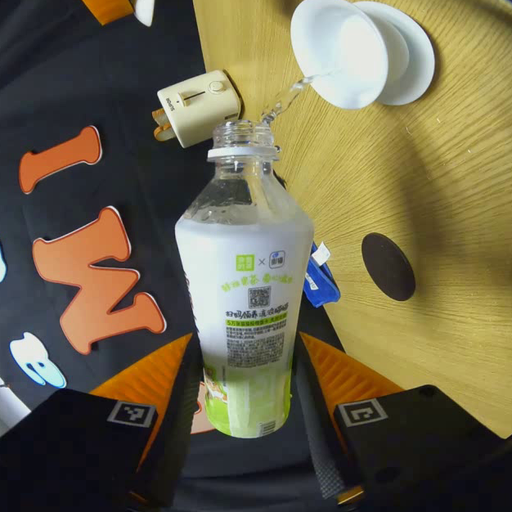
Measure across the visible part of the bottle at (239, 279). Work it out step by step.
True span ≈ 4.6 cm
Edges: (189, 288), (305, 268)
Apparent span = √((305 - 189)² + (288 - 268)²) = 118 px
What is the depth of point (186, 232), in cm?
9.2
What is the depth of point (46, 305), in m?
0.531
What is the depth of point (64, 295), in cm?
53.4
